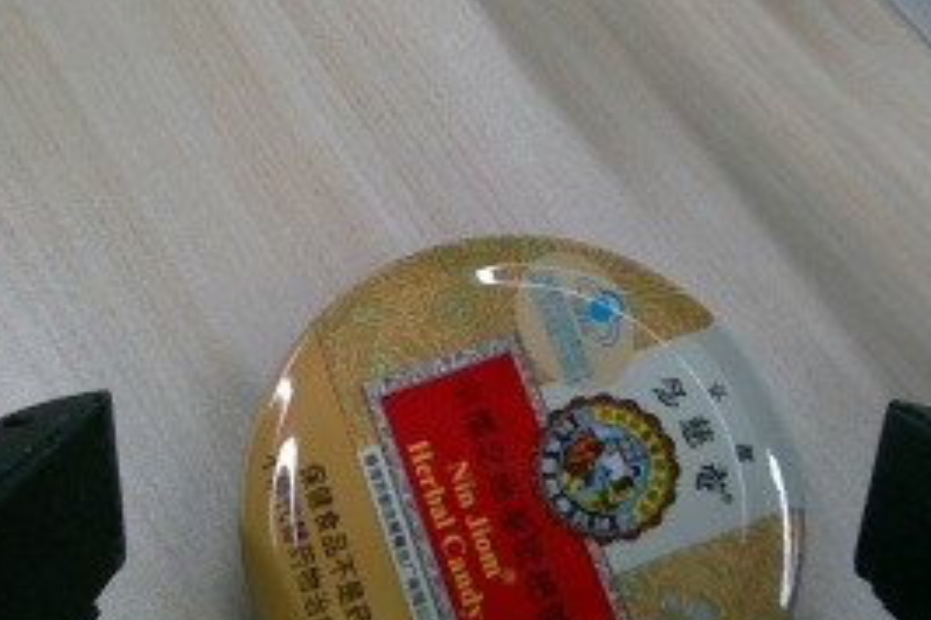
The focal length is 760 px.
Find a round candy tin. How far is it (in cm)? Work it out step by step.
Pixel: (523, 516)
Edge pixels: (243, 507), (799, 507)
Size in the image = 799 - 243 = 556 px
Actual size ≈ 6.9 cm
Depth = focal length * actual size / size in the image = 760 * 6.9 / 556 = 9.4 cm
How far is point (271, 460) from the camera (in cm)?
9.7
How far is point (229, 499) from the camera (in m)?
0.118
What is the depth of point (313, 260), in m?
0.127
